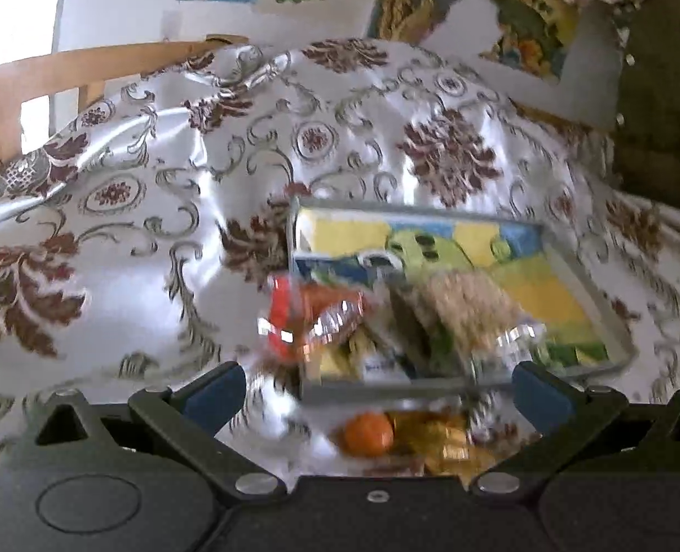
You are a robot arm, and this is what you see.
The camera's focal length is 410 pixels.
Camera distance of the point at (100,259)?
Its depth is about 29.3 centimetres.
I'm checking: the point at (158,174) further than 100 centimetres from the camera?
no
What's the distance between the point at (365,353) and the point at (100,259)?
Estimated: 23.3 centimetres.
please estimate depth for the point at (521,197)
The point at (521,197) sits about 57.6 centimetres away.
Judging by depth only, is the point at (528,308) nearer to the viewer than the point at (365,353)?
no
What's the distance from my viewpoint to the point at (642,128)?
The point at (642,128) sits about 65.4 centimetres away.
